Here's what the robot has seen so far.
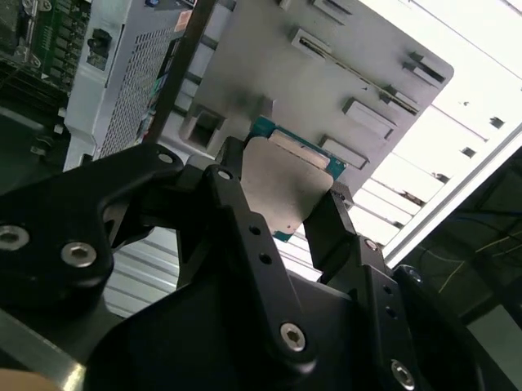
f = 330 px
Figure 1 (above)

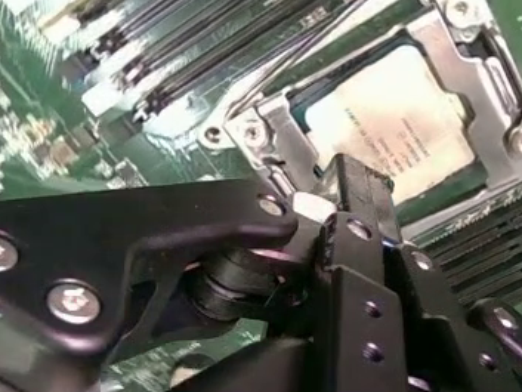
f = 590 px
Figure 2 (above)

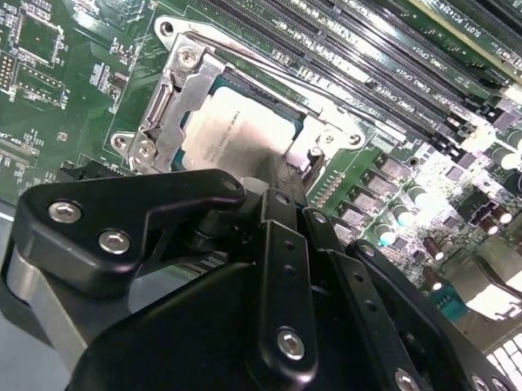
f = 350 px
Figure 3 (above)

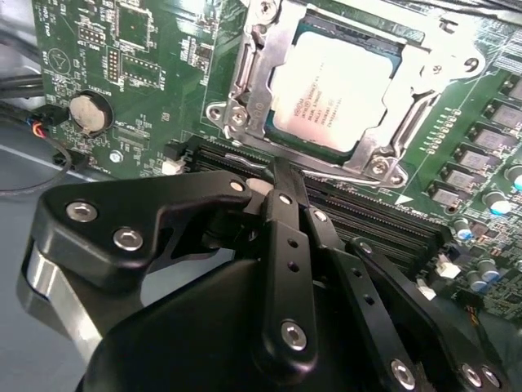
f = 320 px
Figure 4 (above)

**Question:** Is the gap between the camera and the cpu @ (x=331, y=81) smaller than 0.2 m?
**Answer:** yes

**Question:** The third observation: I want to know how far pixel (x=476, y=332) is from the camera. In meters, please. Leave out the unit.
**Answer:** 0.191

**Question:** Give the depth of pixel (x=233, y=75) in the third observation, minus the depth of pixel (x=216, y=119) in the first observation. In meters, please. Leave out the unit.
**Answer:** -0.197

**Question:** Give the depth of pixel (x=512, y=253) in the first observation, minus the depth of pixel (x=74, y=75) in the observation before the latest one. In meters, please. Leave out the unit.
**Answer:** 1.290

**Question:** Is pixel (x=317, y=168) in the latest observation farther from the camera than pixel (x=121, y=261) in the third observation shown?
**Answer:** yes

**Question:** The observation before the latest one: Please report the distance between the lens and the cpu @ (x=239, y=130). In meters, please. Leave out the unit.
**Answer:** 0.153

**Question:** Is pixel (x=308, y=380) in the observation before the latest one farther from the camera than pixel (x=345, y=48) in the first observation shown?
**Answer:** no

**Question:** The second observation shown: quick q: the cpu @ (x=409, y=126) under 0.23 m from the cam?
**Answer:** yes

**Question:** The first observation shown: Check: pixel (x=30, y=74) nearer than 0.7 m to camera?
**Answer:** yes

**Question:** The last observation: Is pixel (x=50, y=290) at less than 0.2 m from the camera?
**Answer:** yes

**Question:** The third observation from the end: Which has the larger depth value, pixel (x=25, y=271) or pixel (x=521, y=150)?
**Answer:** pixel (x=521, y=150)

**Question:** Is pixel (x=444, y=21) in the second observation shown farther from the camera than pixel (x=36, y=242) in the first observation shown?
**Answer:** yes

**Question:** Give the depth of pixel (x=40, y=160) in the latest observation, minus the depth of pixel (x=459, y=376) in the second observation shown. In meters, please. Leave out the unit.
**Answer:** 0.108

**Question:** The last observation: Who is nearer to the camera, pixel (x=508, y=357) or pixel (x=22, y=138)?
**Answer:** pixel (x=508, y=357)

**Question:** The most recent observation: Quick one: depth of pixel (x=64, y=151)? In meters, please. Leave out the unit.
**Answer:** 0.178

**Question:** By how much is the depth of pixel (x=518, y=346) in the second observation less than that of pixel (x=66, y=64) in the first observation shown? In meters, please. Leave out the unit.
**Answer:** 0.205

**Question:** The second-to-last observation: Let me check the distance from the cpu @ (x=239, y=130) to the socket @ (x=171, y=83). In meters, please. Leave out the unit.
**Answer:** 0.035

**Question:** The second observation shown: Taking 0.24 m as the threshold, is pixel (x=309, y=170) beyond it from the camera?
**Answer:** no

